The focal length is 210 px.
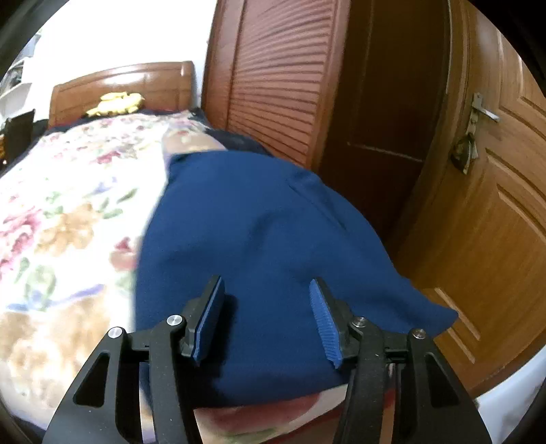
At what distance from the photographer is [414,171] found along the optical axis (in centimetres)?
57.1

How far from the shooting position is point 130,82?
122.2 cm

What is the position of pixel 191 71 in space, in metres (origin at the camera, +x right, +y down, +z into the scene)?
(-0.696, -1.424, 1.459)

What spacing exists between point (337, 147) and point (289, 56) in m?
0.305

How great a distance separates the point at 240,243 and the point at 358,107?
390 millimetres

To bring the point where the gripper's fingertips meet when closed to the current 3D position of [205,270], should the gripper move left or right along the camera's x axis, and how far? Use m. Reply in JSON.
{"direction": "left", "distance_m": 0.041}

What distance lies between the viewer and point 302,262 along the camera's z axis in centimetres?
13.9

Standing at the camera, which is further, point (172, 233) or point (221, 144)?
point (221, 144)

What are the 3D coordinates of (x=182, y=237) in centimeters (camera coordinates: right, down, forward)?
(-6.6, 0.9, 15.3)

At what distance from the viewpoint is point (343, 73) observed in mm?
304

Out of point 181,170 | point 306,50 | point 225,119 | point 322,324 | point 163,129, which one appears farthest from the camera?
point 225,119

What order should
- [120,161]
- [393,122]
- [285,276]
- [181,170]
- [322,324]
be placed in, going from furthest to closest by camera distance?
[120,161]
[393,122]
[181,170]
[285,276]
[322,324]

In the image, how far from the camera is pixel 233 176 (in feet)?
0.754

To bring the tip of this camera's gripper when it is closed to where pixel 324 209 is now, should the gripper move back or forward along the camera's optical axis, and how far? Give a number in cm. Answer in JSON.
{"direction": "forward", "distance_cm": 5.5}

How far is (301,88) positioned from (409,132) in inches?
13.10

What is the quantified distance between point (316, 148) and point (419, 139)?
15.78 inches

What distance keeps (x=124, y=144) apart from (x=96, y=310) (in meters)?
0.782

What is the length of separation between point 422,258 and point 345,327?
0.840m

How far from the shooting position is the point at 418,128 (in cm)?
46.3

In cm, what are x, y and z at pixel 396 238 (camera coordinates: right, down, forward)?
(53.0, 5.0, 74.2)

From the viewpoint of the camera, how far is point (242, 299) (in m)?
0.117

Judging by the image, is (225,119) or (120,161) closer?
(120,161)

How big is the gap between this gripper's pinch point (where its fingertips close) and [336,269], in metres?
0.046

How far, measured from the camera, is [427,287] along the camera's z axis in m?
0.658

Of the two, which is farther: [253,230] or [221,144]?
[221,144]

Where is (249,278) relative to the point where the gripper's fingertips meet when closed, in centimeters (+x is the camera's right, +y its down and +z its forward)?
(-1.2, -0.4, 0.0)

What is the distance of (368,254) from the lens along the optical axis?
0.483 ft
